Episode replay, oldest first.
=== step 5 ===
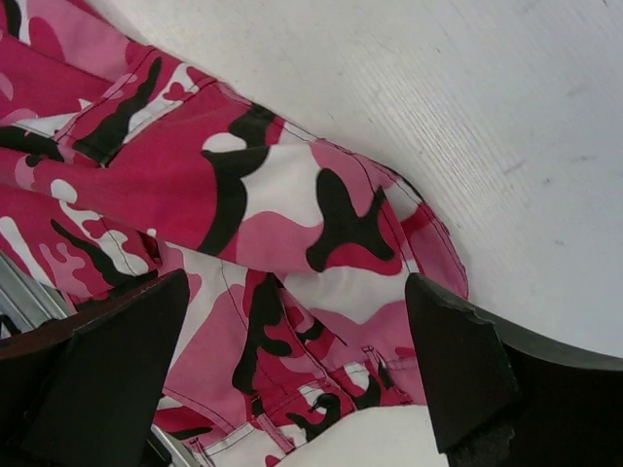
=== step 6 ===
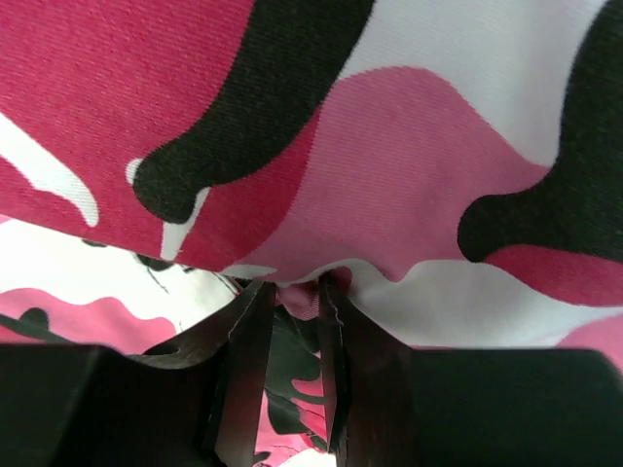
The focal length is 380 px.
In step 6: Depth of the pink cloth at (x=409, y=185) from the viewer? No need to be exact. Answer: 10 cm.
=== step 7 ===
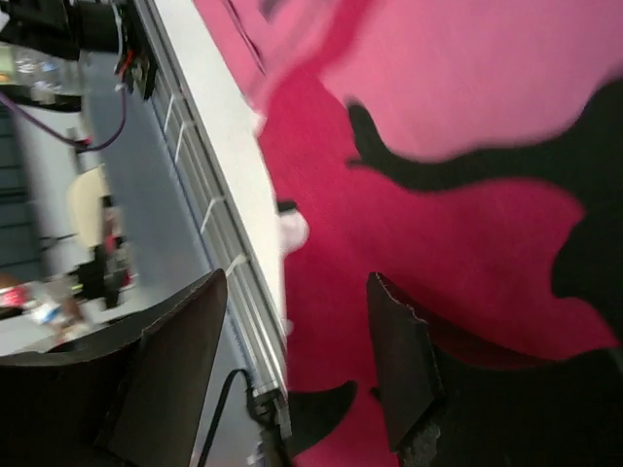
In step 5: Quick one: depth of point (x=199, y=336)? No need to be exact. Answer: 32 cm.
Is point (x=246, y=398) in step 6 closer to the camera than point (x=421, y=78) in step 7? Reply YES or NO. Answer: YES.
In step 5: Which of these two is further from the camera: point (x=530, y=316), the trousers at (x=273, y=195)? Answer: Point (x=530, y=316).
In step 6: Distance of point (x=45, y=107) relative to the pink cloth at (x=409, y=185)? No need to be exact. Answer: 8 cm.
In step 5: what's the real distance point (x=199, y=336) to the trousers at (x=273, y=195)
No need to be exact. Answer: 15 cm.
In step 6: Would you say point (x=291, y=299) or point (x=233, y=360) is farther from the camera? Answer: Point (x=291, y=299).
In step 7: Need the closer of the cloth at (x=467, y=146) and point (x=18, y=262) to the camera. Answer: The cloth at (x=467, y=146).
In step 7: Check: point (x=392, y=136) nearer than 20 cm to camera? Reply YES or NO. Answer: YES.
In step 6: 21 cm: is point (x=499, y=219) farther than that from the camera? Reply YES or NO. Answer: NO.
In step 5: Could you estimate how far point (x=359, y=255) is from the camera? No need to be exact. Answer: 24 cm.
